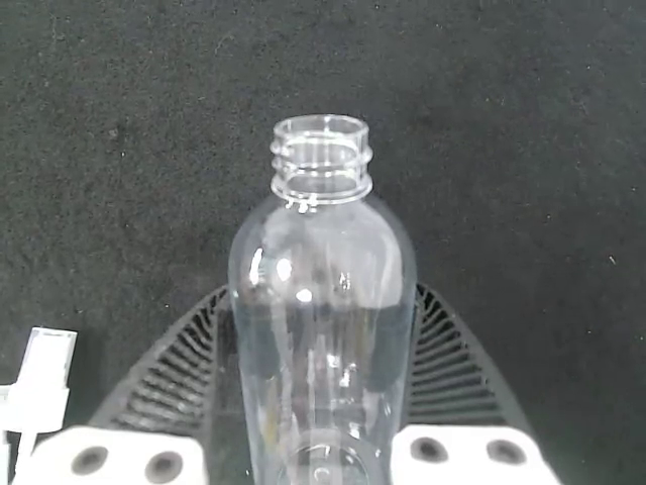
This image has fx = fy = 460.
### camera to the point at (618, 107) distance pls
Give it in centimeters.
It's about 21.0 centimeters away.

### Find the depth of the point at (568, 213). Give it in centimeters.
Somewhere near 20.3 centimeters.

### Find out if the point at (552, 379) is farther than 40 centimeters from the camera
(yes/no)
no

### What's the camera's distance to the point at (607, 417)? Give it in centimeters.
About 18.5 centimeters.

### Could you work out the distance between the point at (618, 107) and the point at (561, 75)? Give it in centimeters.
Just about 2.9 centimeters.

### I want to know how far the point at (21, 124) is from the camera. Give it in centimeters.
23.3 centimeters, roughly.

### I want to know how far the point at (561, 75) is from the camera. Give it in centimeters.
Roughly 21.5 centimeters.

